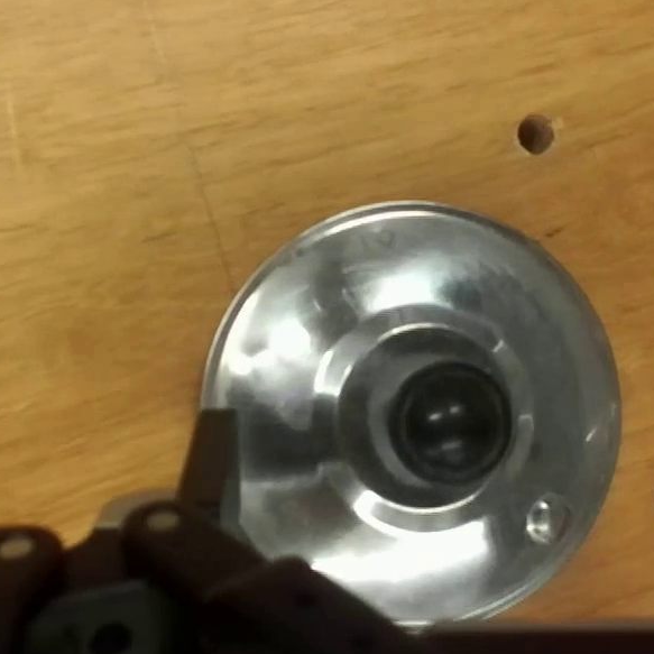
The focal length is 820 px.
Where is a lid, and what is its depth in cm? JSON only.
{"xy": [422, 392], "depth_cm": 18.5}
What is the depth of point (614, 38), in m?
0.20
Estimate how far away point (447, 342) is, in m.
0.18
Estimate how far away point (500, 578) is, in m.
0.19
